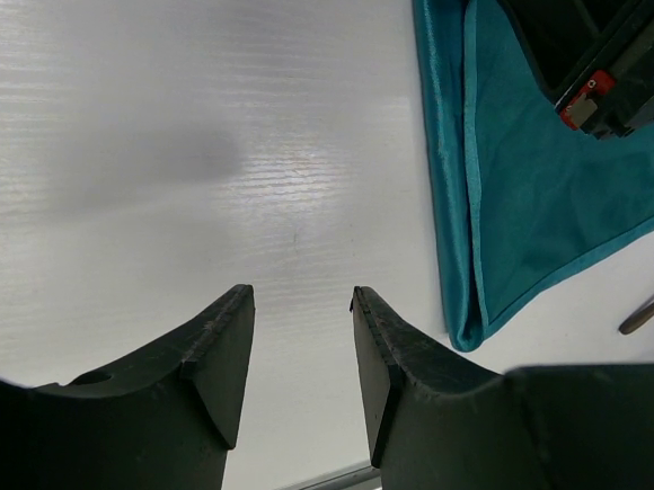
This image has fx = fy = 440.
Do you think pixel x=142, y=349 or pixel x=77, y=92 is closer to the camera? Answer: pixel x=142, y=349
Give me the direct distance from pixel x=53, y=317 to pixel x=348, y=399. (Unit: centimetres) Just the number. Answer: 18.3
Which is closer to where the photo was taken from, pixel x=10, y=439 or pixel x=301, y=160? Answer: pixel x=10, y=439
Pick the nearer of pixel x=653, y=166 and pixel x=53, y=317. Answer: pixel x=53, y=317
